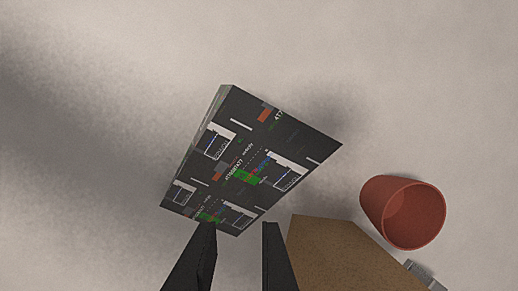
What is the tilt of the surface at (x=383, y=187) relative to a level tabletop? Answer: approx. 81 deg
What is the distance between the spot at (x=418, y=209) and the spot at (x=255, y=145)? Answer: approx. 19.3 cm
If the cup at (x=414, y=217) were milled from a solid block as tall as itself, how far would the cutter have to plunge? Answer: approx. 4.6 cm
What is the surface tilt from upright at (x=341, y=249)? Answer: approx. 0 deg
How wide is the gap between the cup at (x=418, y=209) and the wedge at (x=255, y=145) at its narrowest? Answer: approx. 8.4 cm
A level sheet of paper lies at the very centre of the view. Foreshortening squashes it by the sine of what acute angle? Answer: approx. 74 deg
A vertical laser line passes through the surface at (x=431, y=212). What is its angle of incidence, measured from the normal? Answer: approx. 83 deg
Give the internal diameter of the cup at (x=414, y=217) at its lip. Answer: approx. 6.0 cm
